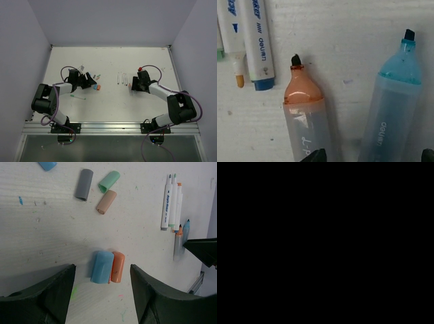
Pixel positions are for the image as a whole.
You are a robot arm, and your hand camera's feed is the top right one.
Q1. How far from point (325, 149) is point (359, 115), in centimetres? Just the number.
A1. 2.7

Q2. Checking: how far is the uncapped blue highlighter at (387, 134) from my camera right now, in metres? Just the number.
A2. 0.140

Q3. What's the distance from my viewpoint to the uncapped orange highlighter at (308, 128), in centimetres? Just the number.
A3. 15.5

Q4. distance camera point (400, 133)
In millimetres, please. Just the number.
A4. 139

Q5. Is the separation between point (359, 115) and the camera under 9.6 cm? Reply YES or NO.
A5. NO.

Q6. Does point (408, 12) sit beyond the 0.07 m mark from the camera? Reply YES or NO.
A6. YES.

